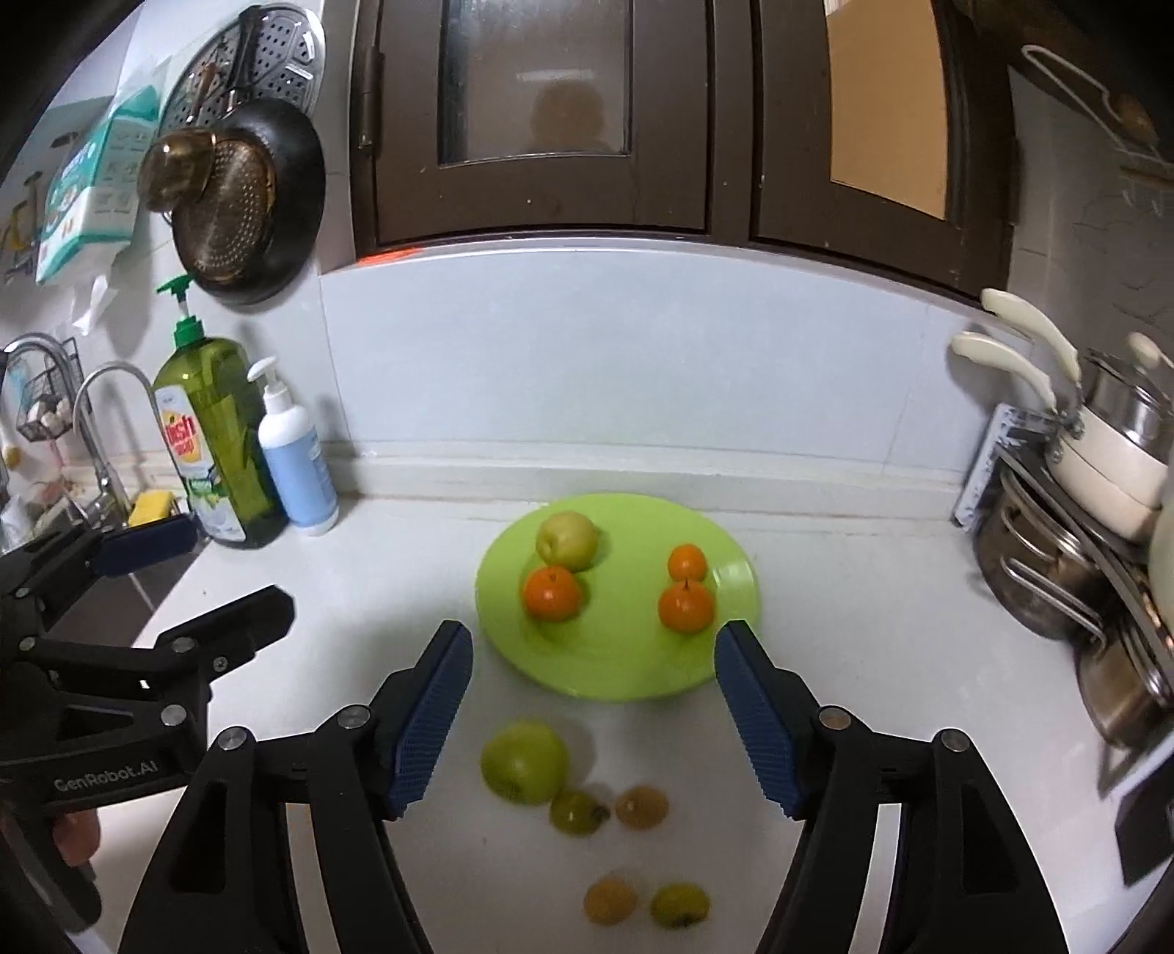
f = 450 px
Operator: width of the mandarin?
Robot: 0.045 m
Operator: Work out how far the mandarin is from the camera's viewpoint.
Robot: 0.317 m
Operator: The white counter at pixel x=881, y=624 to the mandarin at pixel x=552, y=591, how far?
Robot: 0.282 m
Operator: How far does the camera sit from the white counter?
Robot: 0.325 m
